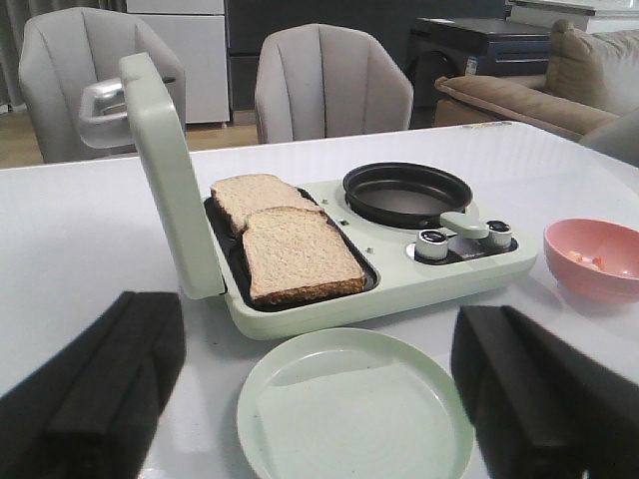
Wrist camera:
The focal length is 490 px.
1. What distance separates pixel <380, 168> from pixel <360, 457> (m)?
0.409 metres
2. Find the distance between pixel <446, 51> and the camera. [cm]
224.3 centimetres
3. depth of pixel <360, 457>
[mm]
368 millimetres
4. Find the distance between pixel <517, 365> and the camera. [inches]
3.4 inches
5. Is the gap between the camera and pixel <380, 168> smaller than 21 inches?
No
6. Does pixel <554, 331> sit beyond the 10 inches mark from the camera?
Yes
